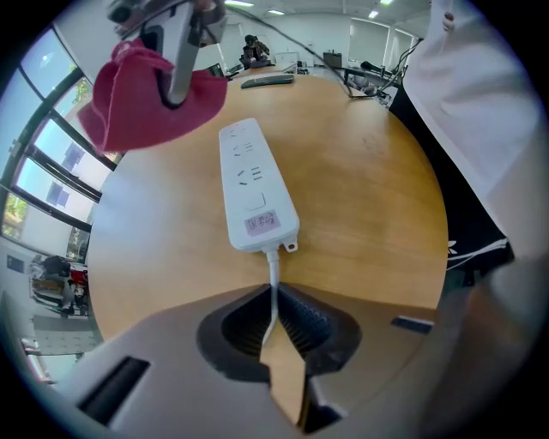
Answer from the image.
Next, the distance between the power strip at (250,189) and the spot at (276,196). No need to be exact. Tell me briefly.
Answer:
Straight line: 23 mm.
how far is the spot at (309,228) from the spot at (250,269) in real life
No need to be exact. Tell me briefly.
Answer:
64 mm
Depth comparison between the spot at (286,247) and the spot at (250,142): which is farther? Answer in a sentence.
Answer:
The farther one is the spot at (250,142).
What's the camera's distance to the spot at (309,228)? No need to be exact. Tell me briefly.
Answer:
About 116 mm from the camera.
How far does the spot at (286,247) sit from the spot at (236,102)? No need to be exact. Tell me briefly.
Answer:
Approximately 363 mm.
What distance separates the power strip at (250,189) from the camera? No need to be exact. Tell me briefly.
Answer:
Somewhere near 104 mm.
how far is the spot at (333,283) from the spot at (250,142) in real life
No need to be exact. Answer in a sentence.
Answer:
The distance is about 162 mm.
